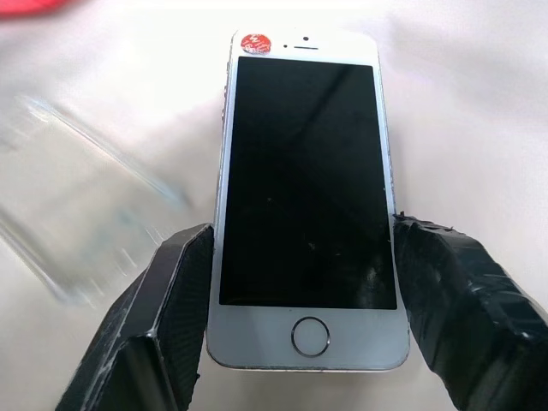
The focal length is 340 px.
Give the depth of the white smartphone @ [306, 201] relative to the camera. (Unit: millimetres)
104
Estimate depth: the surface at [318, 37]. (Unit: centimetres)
13.0
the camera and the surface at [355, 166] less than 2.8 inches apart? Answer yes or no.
no
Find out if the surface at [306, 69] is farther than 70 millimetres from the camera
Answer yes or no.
yes
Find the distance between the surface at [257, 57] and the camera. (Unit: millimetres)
126
